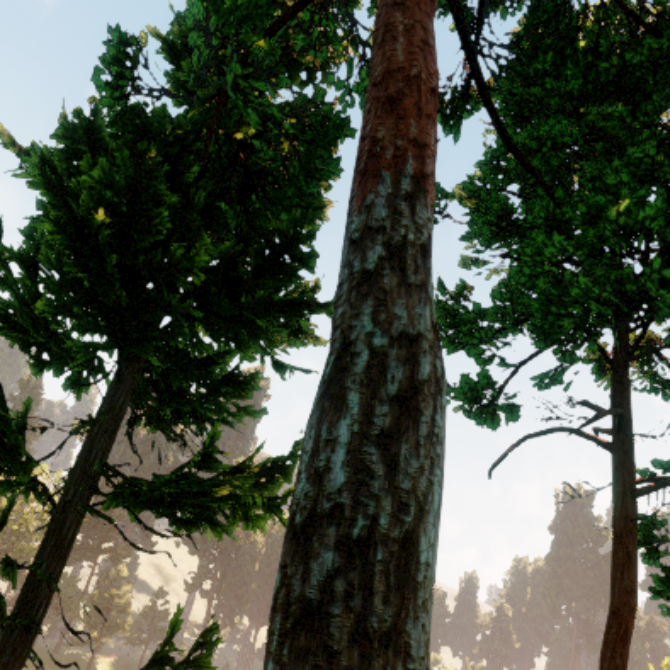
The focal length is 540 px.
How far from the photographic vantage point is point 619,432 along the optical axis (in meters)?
14.0

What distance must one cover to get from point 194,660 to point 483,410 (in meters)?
8.36

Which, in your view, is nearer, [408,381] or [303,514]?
[303,514]

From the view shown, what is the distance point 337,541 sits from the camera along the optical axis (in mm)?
2813

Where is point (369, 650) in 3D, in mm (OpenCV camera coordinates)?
(172, 1563, 2487)

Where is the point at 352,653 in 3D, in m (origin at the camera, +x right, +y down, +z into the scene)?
(0.09, 1.57, 2.46)

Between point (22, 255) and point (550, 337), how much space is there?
12.6 metres

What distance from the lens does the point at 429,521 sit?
123 inches

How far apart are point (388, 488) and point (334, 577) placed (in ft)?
1.96

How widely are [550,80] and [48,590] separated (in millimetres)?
18188

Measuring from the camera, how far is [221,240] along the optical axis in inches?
629

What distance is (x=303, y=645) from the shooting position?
2501 millimetres

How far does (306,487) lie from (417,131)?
387 cm

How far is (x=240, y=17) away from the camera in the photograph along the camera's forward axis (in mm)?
9352

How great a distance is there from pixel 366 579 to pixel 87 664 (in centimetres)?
7905

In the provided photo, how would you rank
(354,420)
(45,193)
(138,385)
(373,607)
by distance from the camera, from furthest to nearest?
1. (138,385)
2. (45,193)
3. (354,420)
4. (373,607)

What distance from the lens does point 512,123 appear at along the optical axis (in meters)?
17.8

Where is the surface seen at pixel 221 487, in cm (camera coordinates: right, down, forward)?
(-242, 331, 1120)

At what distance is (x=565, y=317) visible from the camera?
434 inches

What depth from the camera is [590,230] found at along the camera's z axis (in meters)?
13.0

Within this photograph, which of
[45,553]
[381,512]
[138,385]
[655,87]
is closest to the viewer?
[381,512]

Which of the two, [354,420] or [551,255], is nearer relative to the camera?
[354,420]

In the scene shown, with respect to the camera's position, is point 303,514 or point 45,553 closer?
point 303,514
